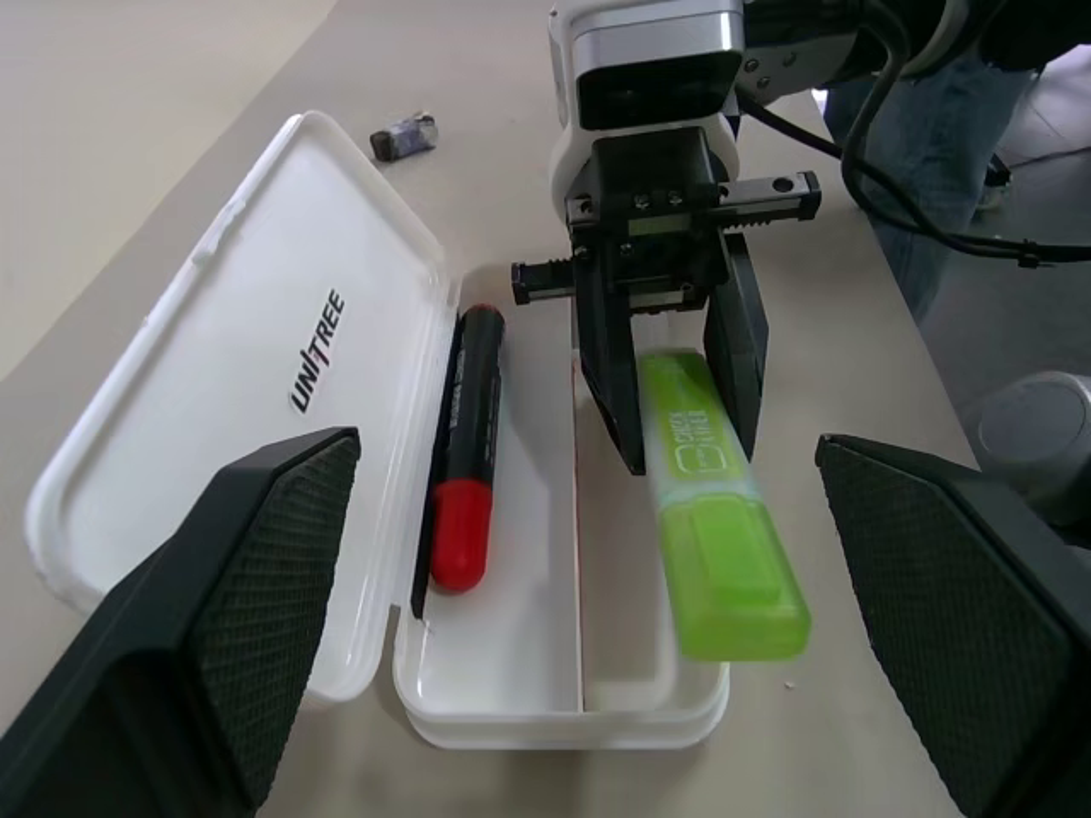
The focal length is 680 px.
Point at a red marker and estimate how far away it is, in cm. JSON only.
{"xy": [464, 495], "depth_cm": 21.5}
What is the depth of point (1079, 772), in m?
0.058
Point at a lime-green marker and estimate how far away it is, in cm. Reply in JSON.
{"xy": [737, 600], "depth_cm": 13.3}
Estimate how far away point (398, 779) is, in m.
0.163
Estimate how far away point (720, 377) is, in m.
0.199
